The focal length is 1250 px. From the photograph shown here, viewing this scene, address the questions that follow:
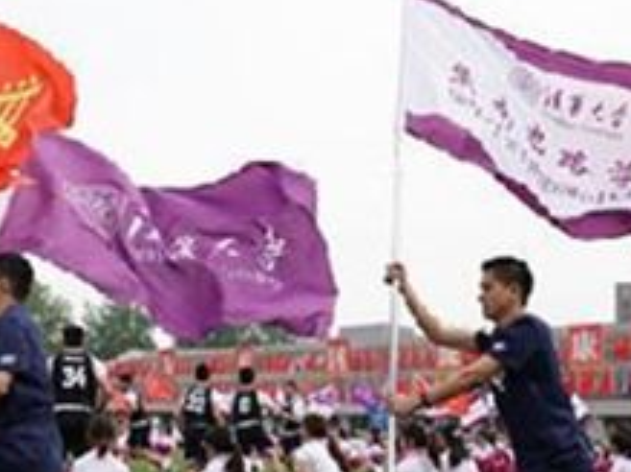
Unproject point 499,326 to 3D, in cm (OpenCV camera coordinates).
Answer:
(94, 47, 664)

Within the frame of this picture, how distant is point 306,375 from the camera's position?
76048 millimetres

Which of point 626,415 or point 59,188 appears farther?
point 626,415

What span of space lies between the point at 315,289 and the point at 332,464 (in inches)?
75.8

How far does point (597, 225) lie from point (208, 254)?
5.01m

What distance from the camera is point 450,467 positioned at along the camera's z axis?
46.6 feet

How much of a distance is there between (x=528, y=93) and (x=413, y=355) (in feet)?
186

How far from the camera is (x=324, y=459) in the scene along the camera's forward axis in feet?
40.9

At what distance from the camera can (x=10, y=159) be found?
8.94 metres

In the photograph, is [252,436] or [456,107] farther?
[252,436]

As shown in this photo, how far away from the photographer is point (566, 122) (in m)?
9.59

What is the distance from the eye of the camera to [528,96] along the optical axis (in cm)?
975

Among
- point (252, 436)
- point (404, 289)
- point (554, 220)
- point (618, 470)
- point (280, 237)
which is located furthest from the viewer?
point (252, 436)

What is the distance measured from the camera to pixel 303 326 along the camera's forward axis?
1321cm

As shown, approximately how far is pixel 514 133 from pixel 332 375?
212 ft

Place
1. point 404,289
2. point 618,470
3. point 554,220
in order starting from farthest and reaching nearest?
point 618,470 → point 554,220 → point 404,289

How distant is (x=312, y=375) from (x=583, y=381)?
18526 mm

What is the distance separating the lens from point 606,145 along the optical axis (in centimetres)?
944

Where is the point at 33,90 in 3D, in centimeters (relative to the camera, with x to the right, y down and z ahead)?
(-215, -111, 935)

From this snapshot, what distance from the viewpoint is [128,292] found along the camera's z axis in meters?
11.8

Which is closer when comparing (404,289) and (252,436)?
(404,289)

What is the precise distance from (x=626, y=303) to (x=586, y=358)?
1811 centimetres

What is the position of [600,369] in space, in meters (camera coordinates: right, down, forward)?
(13.48, 6.38, 62.30)
